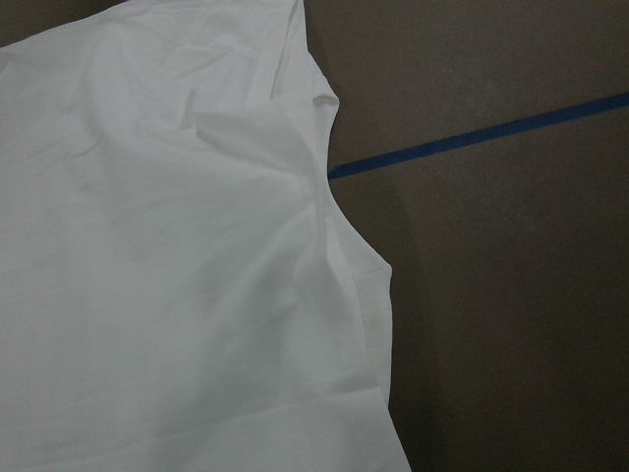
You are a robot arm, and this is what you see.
the spot at pixel x=174, y=333 camera depth: 11.7 in
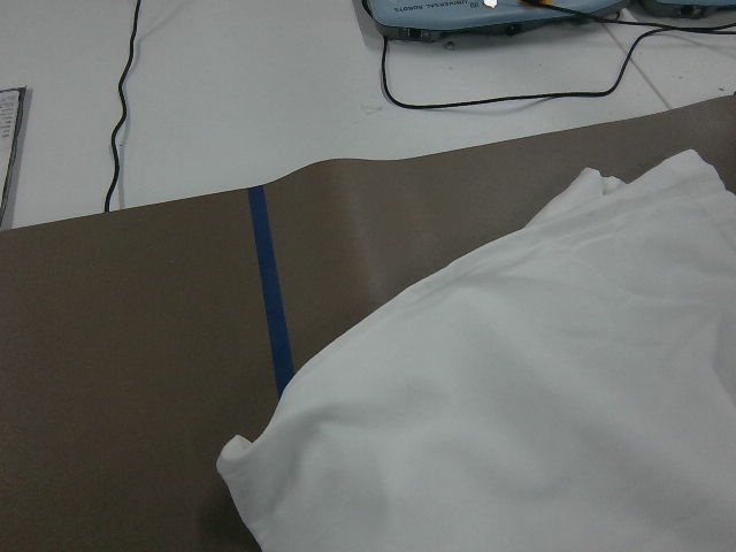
the spot at pixel x=252, y=161 camera depth: 19.9 in
